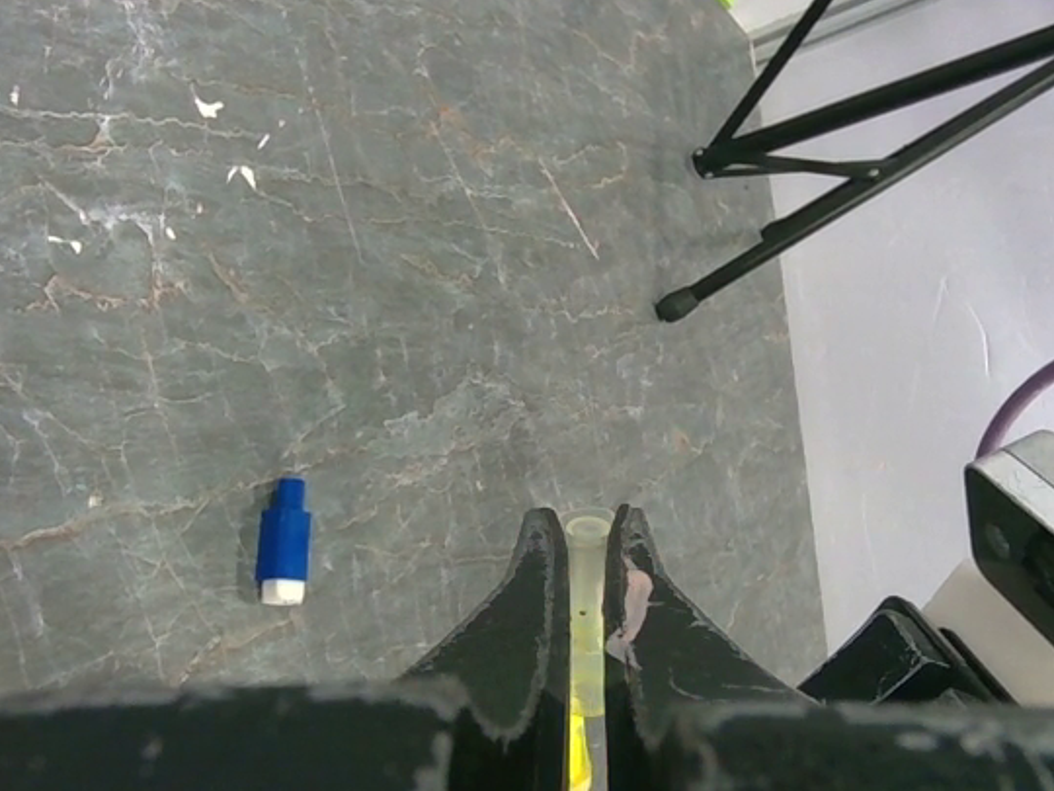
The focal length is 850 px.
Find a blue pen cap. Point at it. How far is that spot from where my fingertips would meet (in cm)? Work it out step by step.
Where the fingertips would meet: at (591, 532), depth ≈ 14.9 cm
Blue pen cap: at (287, 522), depth ≈ 27.9 cm
Forward = object depth - fingertip depth = 27.9 - 14.9 = 13.0 cm
Right of the fingertips ≈ -10.2 cm
Down from the fingertips ≈ 1.3 cm
Straight-line distance = √(forward² + right² + down²) = √(13.0² + (-10.2)² + 1.3²) = 16.6 cm
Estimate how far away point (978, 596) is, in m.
0.226
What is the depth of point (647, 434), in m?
0.524
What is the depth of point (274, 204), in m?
0.307
